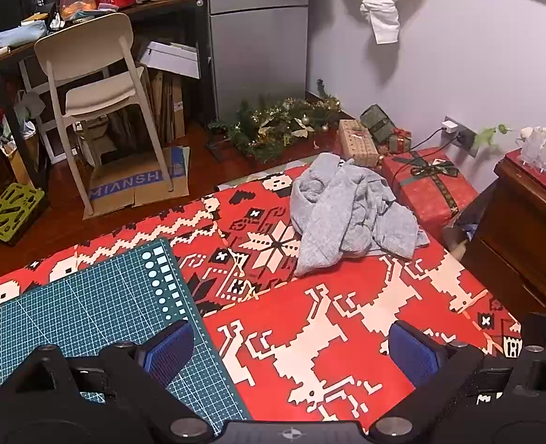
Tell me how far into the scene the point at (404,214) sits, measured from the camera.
19 in.
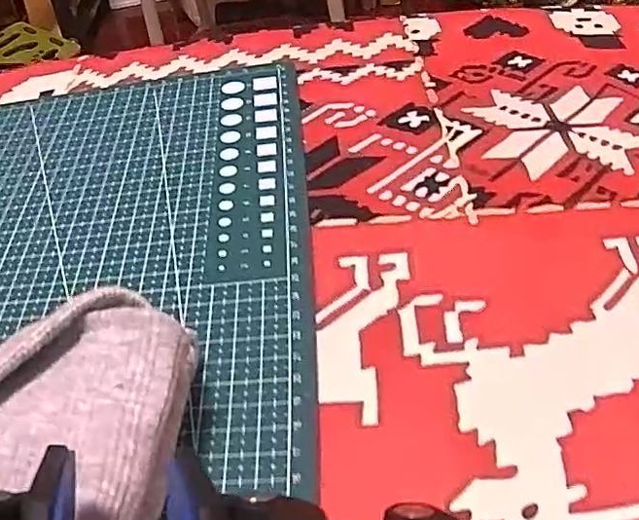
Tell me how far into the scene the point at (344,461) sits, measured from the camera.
9 in.
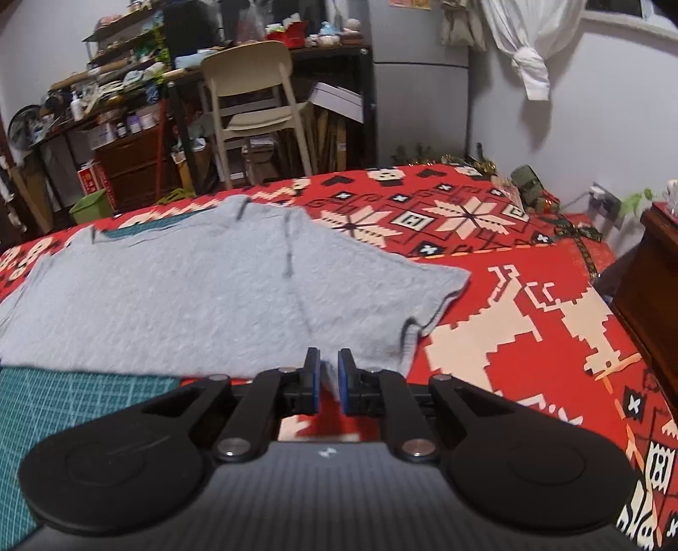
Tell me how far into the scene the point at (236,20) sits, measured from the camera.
44 in.
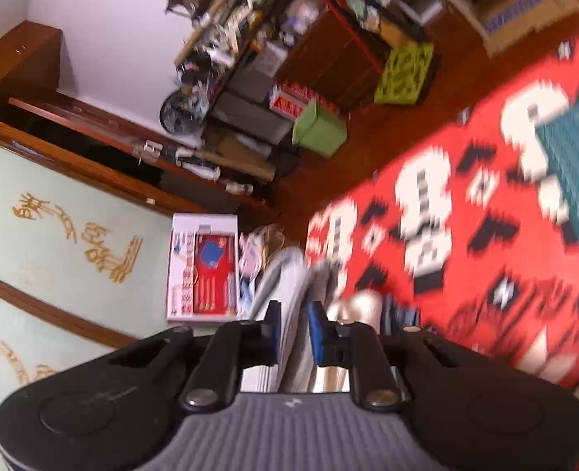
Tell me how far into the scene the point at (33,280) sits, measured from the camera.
40 in.
